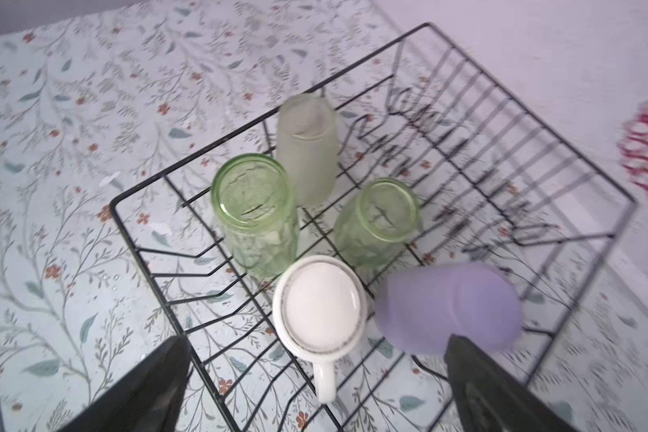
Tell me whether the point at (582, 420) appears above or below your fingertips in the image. below
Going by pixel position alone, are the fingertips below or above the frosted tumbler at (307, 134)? below
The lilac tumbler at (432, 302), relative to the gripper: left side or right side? right
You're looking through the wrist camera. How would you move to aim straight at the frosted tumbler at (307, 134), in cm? left: 0.8 cm, up: 2.4 cm
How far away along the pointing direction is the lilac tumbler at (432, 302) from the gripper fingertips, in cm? 8.4 cm
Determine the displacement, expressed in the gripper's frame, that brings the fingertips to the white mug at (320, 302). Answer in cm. right: 0.3 cm, down: 9.1 cm, forward: 10.7 cm
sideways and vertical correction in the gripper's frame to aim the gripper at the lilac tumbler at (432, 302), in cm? right: 8.7 cm, down: 6.8 cm
